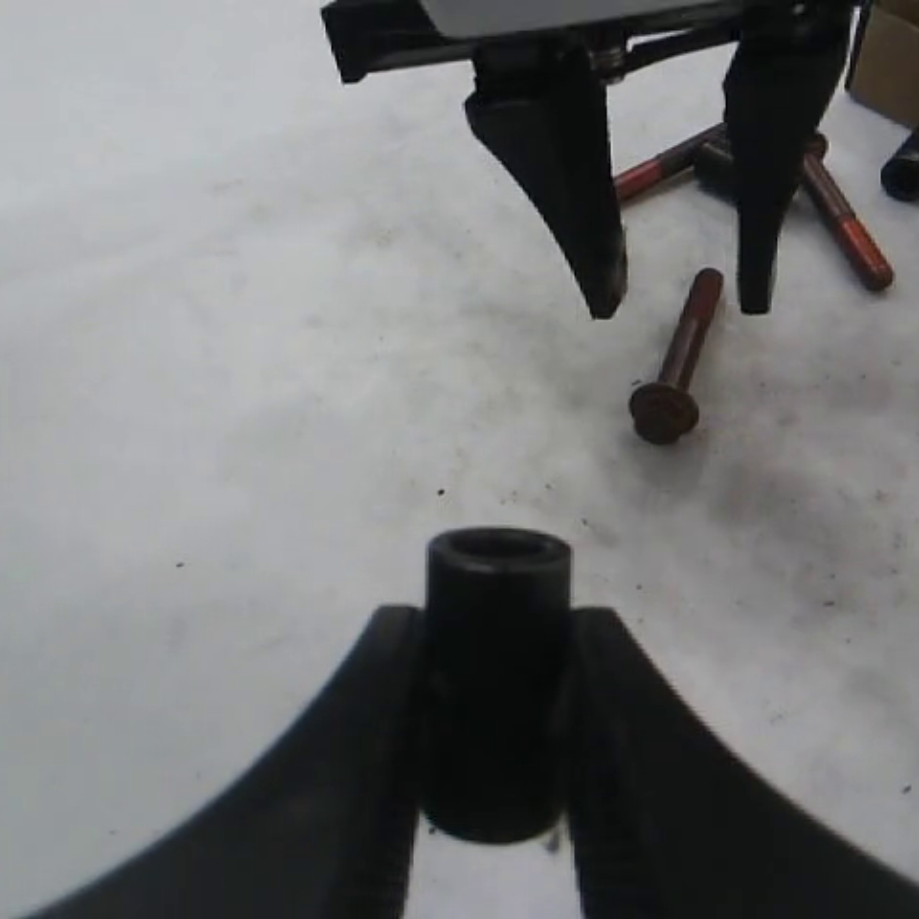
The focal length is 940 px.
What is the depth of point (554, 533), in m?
0.265
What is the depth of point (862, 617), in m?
0.245
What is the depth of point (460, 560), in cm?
10.9
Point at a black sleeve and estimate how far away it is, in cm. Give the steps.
Position in the image: (498, 713)
Edge pixels: (492, 843), (499, 527)
Apparent span = sqrt((499 - 492)**2 + (843 - 527)**2) = 316 px
True span ~ 3.7 cm
Depth = focal length * true span / apparent span = 940 * 3.7 / 316 = 11.0 cm
